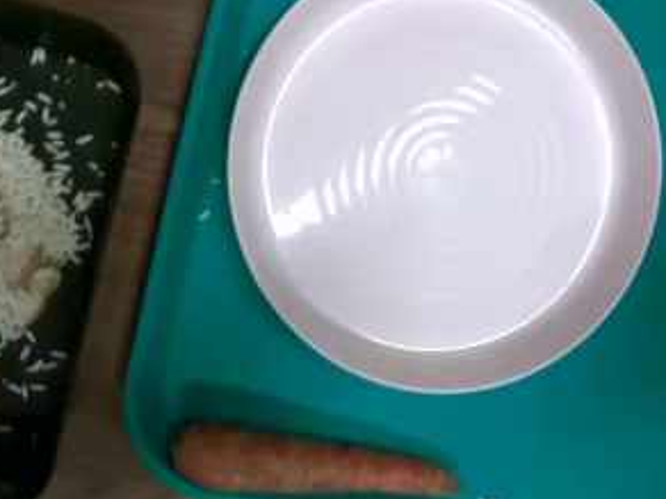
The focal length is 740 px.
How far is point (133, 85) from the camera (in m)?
0.28
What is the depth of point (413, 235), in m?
0.33
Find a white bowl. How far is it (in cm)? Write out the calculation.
Location: (448, 153)
Edges: (229, 166), (660, 166)
Size in the image = 660 − 229 = 431 px
Physical size ≈ 19.0 cm
Depth = focal length × physical size / size in the image = 740 × 19.0 / 431 = 32.6 cm
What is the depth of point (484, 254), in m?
0.33
